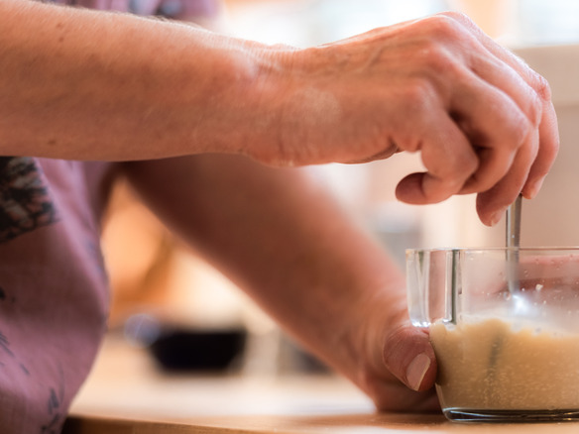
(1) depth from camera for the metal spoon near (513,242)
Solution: Looks like 56.6 cm.
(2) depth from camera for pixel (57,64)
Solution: Looks like 48.0 cm.
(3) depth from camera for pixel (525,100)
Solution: Looks like 48.8 cm.
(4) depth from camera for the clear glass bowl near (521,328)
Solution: Looks like 52.0 cm.
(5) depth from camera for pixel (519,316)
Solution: Looks like 52.0 cm.
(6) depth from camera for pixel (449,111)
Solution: Looks like 48.5 cm.
